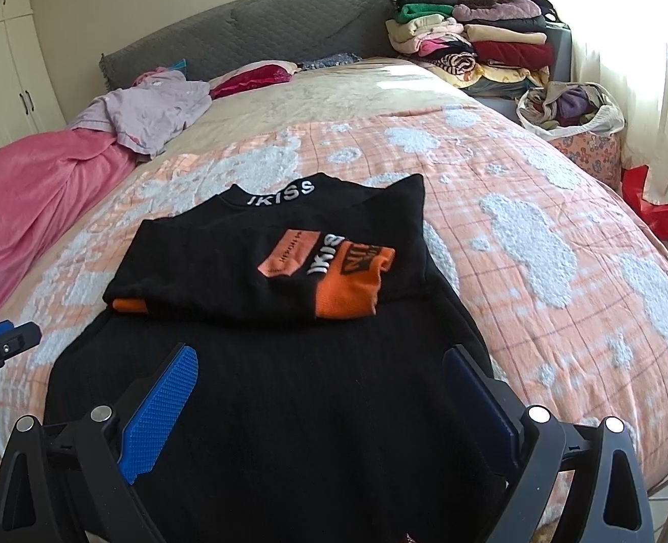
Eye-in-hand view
Question: Looking at this photo, what's the depth of the surface at column 288, row 374?
[1] 0.22 meters
[2] 0.05 meters
[3] 0.08 meters
[4] 0.13 meters
Answer: [1] 0.22 meters

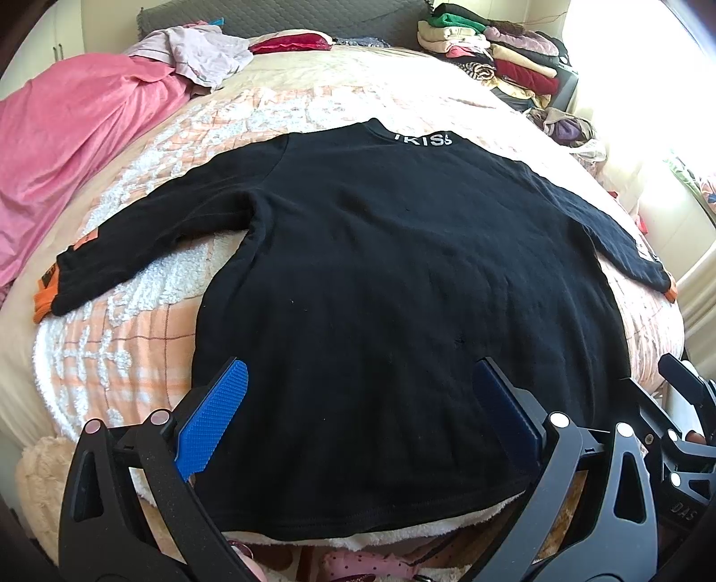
Question: Looking at this photo, what's the depth of the surface at column 250, row 133?
[1] 0.36 meters
[2] 0.72 meters
Answer: [1] 0.36 meters

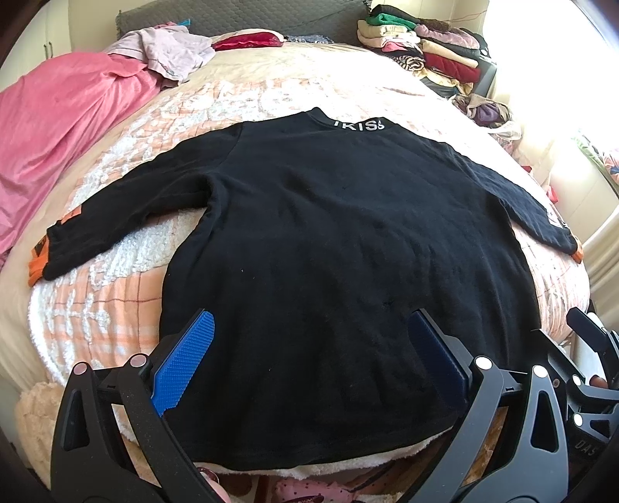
Question: Looking at this photo, what's the depth of the surface at column 136, row 313?
[1] 0.09 meters
[2] 0.16 meters
Answer: [2] 0.16 meters

